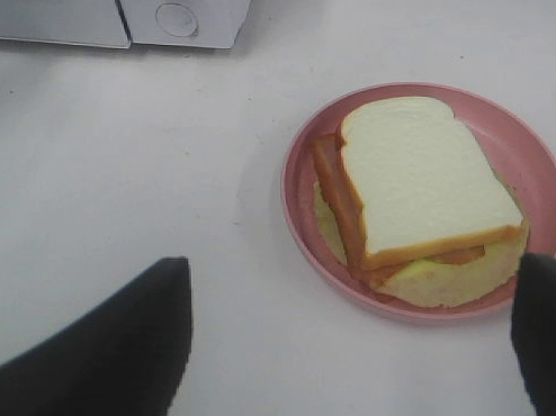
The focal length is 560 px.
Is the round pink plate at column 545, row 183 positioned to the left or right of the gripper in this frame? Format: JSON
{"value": "right"}

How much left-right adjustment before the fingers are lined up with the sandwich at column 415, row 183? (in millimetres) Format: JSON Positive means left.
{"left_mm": -47}

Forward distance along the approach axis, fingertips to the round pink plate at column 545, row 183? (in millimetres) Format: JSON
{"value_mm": 284}

